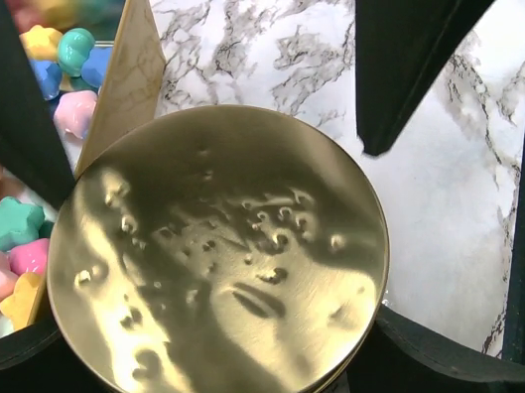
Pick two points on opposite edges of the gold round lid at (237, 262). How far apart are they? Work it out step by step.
Real size ~ 7.8 cm
Edge pixels: (49, 262), (387, 262)
Size in the image = 387 - 49 = 338 px
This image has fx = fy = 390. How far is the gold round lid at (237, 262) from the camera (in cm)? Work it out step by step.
Distance = focal length * real size / size in the image = 390 * 7.8 / 338 = 9.0 cm
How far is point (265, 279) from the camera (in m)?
0.087
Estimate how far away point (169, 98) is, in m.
0.201
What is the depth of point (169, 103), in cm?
19.9
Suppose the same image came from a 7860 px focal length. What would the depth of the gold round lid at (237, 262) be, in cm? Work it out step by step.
Distance = focal length * real size / size in the image = 7860 * 7.8 / 338 = 181.4 cm
